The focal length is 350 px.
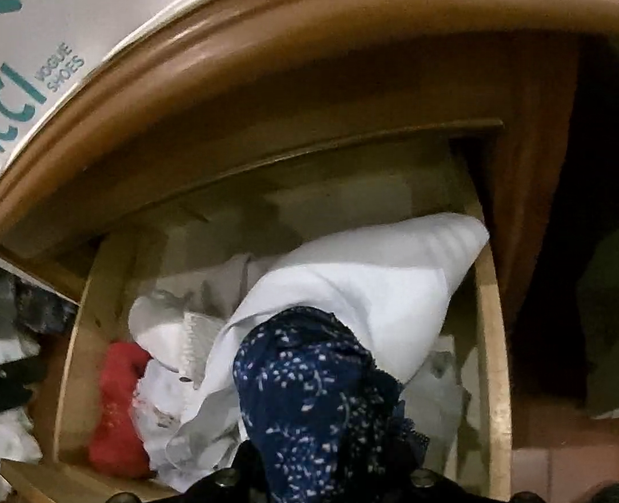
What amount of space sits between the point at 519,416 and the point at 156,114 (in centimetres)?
51.4

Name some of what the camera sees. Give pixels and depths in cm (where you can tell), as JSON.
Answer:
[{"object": "wooden drawer", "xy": [493, 356]}, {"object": "red folded garment", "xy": [119, 414], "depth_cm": 28.1}, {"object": "bunched dark blue speckled underwear", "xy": [313, 424], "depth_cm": 7.1}]

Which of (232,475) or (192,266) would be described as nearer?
(232,475)

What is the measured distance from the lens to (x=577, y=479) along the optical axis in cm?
30.1

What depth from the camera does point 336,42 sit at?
108 mm

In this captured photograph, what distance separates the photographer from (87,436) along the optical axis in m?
0.27

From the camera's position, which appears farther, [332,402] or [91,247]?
[91,247]

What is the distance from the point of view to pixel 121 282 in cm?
39.3

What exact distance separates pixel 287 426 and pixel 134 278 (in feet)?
1.30

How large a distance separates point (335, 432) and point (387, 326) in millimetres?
99

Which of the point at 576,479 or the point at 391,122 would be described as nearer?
the point at 391,122

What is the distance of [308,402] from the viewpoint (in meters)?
0.07

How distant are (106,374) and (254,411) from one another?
31.6 centimetres

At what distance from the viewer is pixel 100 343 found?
333 millimetres

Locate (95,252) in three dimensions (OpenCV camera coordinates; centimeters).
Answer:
(-26.1, -1.0, 37.5)

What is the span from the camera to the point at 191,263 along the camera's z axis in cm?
38.4

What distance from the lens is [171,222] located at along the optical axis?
427 millimetres

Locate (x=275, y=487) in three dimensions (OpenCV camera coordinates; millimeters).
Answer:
(-8, 54, 68)
